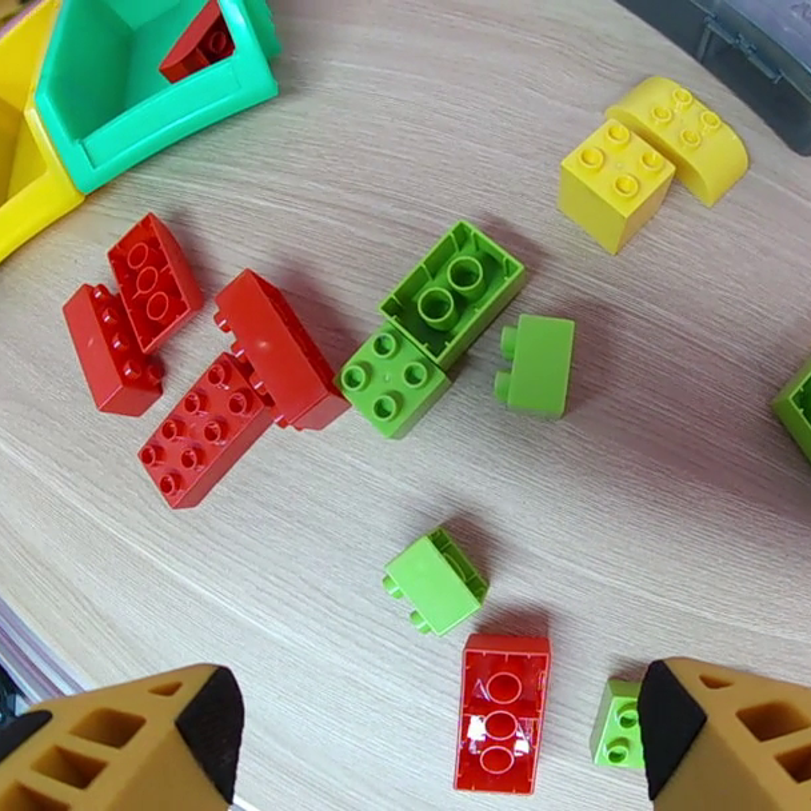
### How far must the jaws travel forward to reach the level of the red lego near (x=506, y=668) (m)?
0.068 metres

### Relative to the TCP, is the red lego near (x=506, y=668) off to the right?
Yes

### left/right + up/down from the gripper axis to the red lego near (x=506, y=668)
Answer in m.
0.024 metres right / 0.081 metres down

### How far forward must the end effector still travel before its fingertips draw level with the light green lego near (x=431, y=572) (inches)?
3.3 inches

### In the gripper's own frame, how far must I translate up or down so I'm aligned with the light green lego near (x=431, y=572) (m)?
0.046 metres down

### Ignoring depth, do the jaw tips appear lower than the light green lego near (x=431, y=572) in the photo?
Yes

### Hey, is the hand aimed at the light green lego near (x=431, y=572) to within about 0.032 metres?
No

